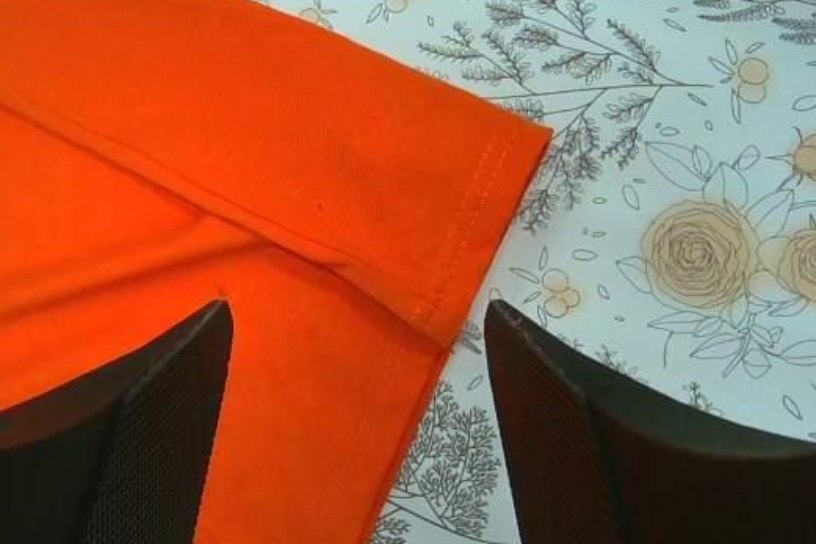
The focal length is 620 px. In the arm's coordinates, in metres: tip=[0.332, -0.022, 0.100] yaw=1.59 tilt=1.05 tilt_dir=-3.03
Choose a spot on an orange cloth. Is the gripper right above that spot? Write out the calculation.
Orange cloth: pixel (108, 146)
Spot straight below the gripper: (396, 324)
Gap right in the image ≈ -0.124 m
Gap up in the image ≈ 0.075 m
Image right, in the arm's axes = (cos(yaw), sin(yaw)) = (cos(1.59), sin(1.59)) = (-0.019, 1.000)
Image up, in the arm's axes = (-sin(yaw), cos(yaw)) = (-1.000, -0.019)
Move = gap right × image right + gap up × image up = -0.124 × (-0.019, 1.000) + 0.075 × (-1.000, -0.019) = (-0.073, -0.125) m
Goal = tip + move = (0.332, -0.022) + (-0.073, -0.125) = (0.259, -0.147) m
Length of the move = √((-0.073)² + (-0.125)²) = 0.145 m
Lined up (within 0.02 m)? 0.145 ≥ 0.02, so no
